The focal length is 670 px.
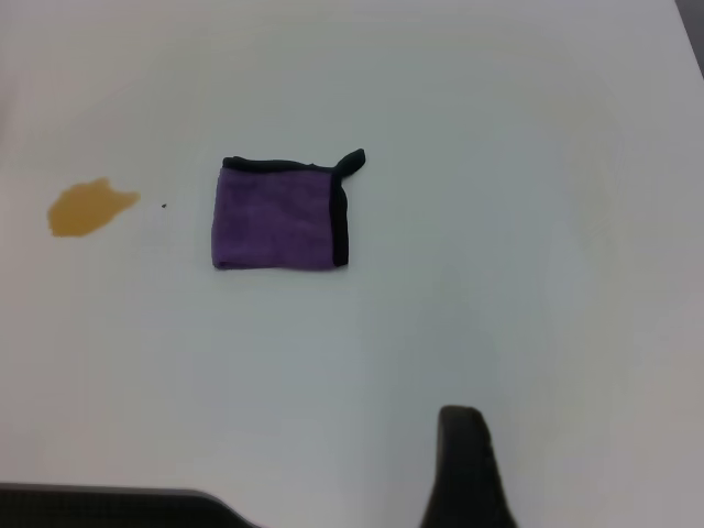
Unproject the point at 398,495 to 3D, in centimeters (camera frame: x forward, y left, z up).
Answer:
(45.6, -3.6, -15.4)

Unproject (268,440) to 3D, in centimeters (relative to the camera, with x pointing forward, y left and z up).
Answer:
(47.7, 5.5, -12.2)

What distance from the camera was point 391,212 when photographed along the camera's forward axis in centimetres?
58.6

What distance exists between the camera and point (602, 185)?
60.1 cm

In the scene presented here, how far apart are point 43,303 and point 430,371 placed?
311mm

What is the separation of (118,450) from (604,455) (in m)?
0.340

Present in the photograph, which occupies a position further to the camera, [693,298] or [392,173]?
[392,173]

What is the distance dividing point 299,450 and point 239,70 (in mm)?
396

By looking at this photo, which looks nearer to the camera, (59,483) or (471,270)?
(59,483)

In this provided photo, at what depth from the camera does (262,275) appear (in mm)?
552

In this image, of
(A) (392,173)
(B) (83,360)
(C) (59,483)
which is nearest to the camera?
(C) (59,483)

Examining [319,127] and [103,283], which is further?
[319,127]

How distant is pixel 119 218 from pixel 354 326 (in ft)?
0.751

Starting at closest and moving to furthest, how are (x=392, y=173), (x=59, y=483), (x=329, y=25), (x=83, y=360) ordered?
(x=59, y=483)
(x=83, y=360)
(x=392, y=173)
(x=329, y=25)

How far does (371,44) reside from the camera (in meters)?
0.703

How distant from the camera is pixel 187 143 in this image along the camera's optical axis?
629mm

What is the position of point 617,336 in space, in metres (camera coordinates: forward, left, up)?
(0.521, -0.210, -0.051)

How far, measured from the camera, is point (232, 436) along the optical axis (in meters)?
0.479

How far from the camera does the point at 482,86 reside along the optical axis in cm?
66.9

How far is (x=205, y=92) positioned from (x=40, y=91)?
0.161 m

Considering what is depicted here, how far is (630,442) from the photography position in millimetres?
476

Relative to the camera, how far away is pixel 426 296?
54.0 centimetres

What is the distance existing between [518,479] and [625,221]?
0.250 m
